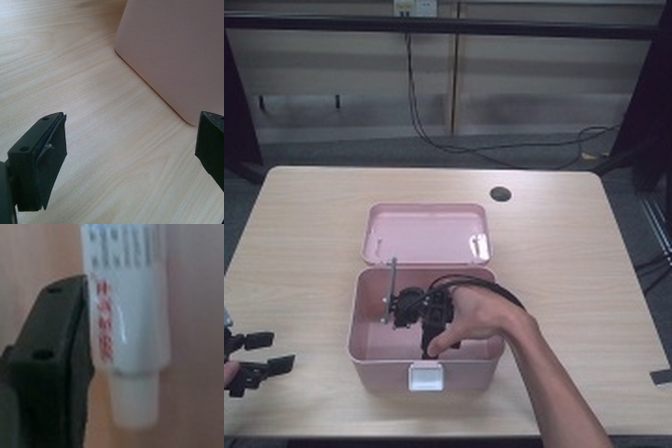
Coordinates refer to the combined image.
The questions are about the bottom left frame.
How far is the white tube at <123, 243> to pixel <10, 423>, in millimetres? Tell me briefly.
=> Taking depth into account, the white tube at <123, 243> and pixel <10, 423> are 63 mm apart.
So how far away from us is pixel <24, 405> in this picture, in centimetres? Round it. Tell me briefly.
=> The estimated depth of pixel <24, 405> from the camera is 8 cm.
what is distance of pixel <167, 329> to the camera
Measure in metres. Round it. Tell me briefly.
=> Seen from the camera, pixel <167, 329> lies at a depth of 0.14 m.
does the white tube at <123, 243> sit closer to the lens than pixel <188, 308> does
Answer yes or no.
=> Yes.
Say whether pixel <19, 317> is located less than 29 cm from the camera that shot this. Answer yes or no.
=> Yes.
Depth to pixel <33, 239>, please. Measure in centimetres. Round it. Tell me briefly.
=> Seen from the camera, pixel <33, 239> lies at a depth of 15 cm.
